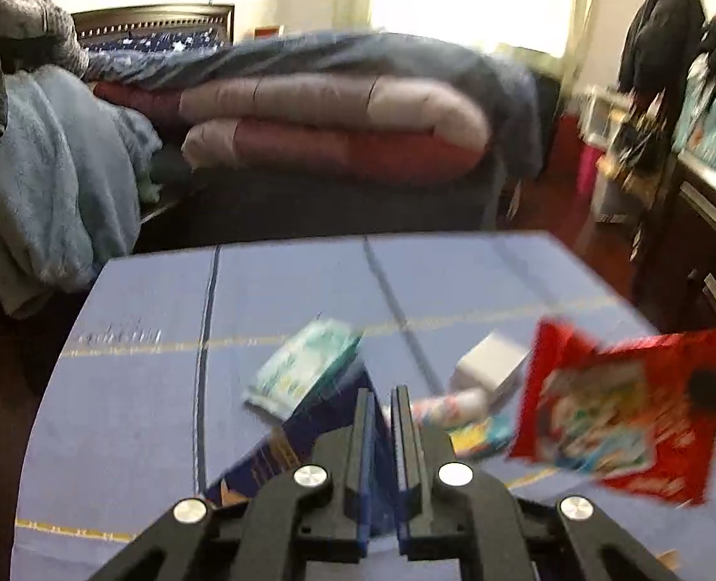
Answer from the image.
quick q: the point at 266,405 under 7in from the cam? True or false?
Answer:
false
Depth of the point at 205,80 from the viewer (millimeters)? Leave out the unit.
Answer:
631
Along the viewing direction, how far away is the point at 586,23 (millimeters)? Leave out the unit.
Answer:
1997
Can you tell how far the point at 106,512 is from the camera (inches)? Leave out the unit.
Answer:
6.6
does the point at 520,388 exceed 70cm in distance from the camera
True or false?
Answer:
false
